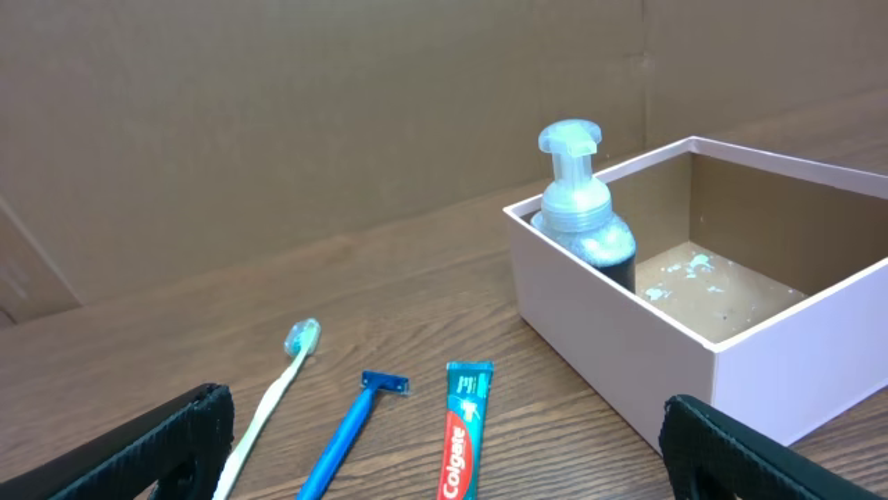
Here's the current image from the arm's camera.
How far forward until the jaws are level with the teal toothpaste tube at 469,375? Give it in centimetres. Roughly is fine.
19 centimetres.
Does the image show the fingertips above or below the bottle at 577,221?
The fingertips appear below the bottle at 577,221 in the image.
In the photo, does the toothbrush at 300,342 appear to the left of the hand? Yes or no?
Yes
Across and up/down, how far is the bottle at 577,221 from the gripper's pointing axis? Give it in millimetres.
To center the bottle at 577,221 on the tool axis, the gripper moves 79 millimetres right and 30 millimetres down.
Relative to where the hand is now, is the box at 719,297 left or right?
The answer is right.
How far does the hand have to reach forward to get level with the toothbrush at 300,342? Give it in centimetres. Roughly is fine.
Roughly 26 centimetres ahead of the tips.
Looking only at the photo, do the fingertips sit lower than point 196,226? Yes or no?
Yes.
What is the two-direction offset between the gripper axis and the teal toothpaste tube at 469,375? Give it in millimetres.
To line the gripper up with the teal toothpaste tube at 469,375 in its own frame, it should move 18 millimetres right and 155 millimetres down.
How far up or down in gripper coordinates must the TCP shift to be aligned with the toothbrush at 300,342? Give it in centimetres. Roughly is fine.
In the gripper's own frame, the vertical correction needed to align with the toothbrush at 300,342 is 18 centimetres down.
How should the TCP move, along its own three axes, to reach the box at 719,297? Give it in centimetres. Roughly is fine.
The fingertips will meet the box at 719,297 after a gripper-frame move of 22 centimetres right, 12 centimetres down and 23 centimetres forward.
